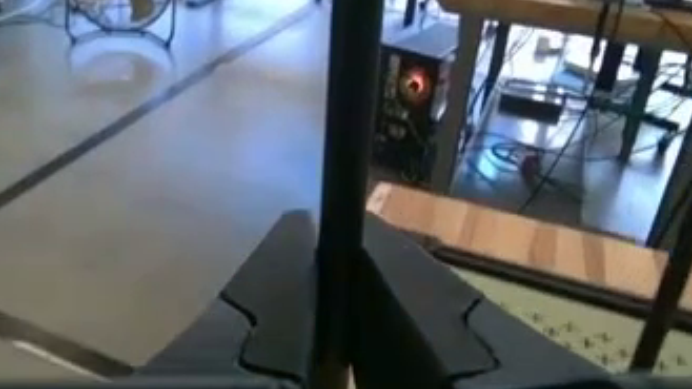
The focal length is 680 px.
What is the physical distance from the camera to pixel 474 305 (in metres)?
0.08

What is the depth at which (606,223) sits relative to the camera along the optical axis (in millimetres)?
2310

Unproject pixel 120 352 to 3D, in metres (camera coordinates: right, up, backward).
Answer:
(-0.539, -0.374, -1.612)

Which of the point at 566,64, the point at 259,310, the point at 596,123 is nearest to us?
the point at 259,310

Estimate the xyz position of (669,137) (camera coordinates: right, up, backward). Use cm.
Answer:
(135.8, 25.0, -303.0)

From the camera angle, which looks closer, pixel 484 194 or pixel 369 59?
pixel 369 59

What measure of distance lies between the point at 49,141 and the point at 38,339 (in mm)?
1110

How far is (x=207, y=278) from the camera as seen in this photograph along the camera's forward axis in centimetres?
189.7

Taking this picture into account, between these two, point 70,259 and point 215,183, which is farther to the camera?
point 215,183

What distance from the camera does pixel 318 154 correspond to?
2.65 m

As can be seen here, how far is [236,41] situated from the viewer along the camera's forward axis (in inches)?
147.27

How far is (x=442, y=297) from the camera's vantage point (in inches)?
3.04

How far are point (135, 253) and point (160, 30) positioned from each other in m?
2.16

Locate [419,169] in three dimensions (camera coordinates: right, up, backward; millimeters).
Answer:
(251, 95, -2465)

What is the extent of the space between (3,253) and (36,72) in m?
1.48

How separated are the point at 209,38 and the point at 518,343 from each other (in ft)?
12.64

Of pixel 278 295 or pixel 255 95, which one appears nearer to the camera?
pixel 278 295

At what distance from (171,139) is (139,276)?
0.88 m

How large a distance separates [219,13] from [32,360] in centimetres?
302.9

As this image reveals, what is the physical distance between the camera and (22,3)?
148.05 inches

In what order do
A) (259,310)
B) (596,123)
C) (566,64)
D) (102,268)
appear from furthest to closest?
(566,64) > (596,123) > (102,268) > (259,310)

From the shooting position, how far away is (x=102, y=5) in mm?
3516

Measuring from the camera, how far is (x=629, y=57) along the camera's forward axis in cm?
308.7
